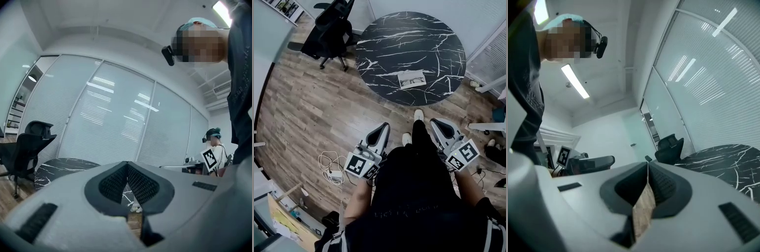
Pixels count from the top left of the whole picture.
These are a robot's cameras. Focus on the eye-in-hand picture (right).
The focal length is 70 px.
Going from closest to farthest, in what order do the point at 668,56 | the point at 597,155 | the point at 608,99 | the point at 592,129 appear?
the point at 668,56 → the point at 597,155 → the point at 592,129 → the point at 608,99

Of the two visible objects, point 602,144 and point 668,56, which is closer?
point 668,56

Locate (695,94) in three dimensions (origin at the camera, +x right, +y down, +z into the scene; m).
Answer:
(0.715, -0.375, 0.651)

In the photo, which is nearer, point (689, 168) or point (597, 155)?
point (689, 168)

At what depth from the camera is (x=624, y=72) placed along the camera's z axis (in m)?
2.375

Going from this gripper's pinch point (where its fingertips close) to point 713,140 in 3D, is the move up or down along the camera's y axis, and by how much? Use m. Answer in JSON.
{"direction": "down", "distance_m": 0.119}

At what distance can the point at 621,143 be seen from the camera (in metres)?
2.840

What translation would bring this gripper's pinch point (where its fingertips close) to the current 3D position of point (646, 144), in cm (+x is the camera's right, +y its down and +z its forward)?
(47.6, 70.7, 276.5)

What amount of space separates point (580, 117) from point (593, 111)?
0.613m

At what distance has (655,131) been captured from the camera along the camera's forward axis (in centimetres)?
302.9

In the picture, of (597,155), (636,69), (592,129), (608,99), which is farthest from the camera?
(608,99)

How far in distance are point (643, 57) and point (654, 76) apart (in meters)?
0.721

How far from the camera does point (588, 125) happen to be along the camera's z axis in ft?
9.789

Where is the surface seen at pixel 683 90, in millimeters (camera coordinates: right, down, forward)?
(662, -491, 803)

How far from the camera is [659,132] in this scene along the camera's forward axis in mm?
1976

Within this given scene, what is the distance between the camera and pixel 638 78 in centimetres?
230.2

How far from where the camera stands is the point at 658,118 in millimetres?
1819

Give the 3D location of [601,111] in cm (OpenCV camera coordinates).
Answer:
(-145.5, -60.9, 319.9)

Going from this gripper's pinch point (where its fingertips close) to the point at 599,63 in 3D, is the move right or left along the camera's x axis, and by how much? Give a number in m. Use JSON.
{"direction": "left", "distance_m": 1.150}

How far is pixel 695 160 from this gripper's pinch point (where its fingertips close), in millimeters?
779

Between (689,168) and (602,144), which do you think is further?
(602,144)

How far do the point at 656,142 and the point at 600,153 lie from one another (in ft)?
7.326

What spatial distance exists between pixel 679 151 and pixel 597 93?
11.827ft

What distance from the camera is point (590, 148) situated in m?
2.711

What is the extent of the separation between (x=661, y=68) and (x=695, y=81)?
76.5 centimetres

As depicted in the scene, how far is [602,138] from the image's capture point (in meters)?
2.861

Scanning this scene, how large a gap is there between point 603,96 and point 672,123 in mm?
3313
